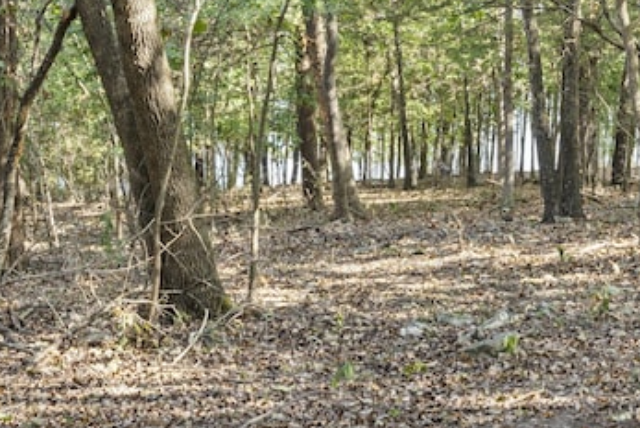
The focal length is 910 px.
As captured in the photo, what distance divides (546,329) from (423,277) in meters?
3.32

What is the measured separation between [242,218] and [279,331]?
36.2 feet

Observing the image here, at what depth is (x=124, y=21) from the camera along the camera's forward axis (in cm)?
855

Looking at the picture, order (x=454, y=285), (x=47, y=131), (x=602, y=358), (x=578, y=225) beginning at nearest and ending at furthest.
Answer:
(x=602, y=358) → (x=454, y=285) → (x=578, y=225) → (x=47, y=131)

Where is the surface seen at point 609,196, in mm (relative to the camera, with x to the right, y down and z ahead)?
(6877, -406, 21230)

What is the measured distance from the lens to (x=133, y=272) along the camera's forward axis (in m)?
9.94

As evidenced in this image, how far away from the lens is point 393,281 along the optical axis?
11.5 metres

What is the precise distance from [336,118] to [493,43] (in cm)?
538

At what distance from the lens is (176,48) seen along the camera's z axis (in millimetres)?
14795

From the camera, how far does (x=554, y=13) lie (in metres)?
18.0

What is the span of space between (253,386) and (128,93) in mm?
3120

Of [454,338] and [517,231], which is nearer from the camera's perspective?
[454,338]

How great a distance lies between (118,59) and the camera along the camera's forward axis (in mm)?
8928

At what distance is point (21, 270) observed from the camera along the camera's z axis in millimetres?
13680

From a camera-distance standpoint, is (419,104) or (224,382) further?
(419,104)

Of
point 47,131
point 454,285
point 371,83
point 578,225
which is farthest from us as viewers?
point 371,83

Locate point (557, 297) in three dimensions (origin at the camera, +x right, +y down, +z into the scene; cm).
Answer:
(246, 87, 935)

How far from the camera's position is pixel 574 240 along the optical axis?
12.7 metres

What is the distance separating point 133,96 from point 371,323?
327 centimetres

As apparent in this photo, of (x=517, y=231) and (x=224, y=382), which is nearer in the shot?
(x=224, y=382)

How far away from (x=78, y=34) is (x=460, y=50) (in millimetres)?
10872

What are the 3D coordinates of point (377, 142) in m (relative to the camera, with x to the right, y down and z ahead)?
(2.99, -3.70, 47.41)

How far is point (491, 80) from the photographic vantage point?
26731mm
